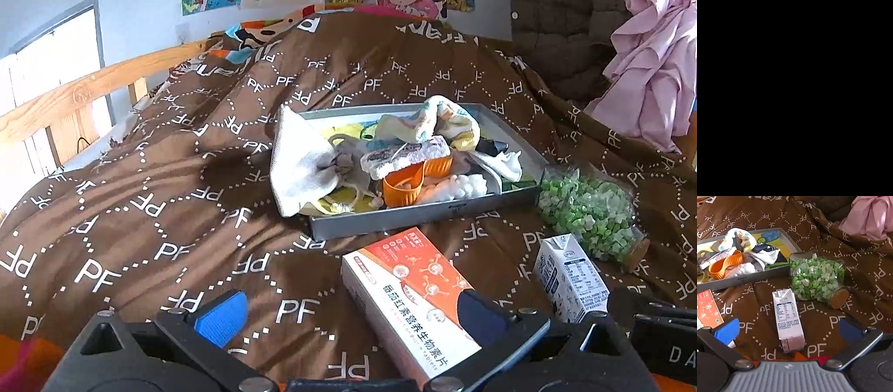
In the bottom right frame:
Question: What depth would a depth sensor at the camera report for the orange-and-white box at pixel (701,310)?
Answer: Roughly 25.7 centimeters.

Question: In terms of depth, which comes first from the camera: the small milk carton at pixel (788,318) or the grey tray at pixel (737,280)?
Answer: The small milk carton, it seems.

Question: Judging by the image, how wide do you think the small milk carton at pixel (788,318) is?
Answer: It measures about 3.9 centimeters.

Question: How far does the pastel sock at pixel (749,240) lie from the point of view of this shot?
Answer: About 38.0 centimeters from the camera.

